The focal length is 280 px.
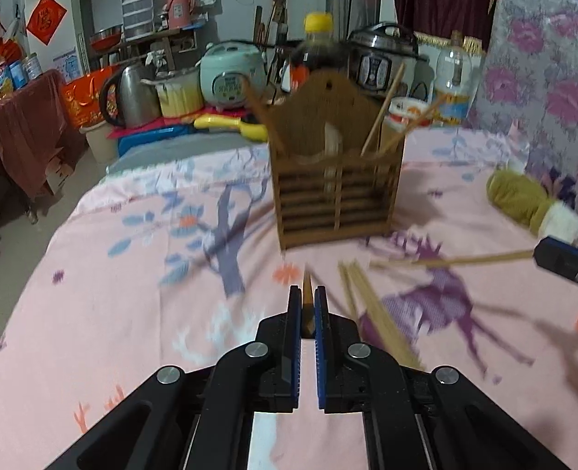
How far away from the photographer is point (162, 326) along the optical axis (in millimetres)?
257

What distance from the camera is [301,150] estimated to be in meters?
0.323

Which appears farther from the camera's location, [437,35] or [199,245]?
[437,35]

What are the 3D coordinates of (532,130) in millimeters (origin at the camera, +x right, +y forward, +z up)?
(587, 462, 249)

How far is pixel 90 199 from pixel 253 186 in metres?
0.342

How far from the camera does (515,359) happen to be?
0.633ft

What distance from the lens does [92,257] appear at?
13.27 inches

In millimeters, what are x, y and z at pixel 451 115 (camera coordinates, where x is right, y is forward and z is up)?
(434, 623, 320)

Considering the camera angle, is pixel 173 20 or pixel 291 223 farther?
pixel 173 20

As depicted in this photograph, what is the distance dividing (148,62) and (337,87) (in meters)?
1.806

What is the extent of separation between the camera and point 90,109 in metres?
1.387

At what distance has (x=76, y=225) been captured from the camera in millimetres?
401

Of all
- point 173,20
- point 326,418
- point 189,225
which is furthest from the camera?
point 173,20

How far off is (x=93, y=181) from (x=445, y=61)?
1889 mm

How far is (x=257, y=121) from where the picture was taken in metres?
0.626

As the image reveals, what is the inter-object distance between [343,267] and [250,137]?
437 mm

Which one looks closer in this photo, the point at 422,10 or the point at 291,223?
the point at 291,223

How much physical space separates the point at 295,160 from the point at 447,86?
2.038 ft

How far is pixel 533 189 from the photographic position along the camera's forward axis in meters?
0.325

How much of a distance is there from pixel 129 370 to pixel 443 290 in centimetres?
33.1

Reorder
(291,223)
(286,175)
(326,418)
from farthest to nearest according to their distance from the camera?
(291,223) → (286,175) → (326,418)

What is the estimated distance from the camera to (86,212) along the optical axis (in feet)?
1.407

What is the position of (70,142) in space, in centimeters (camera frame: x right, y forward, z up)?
(-157.8, 150.1, 62.9)
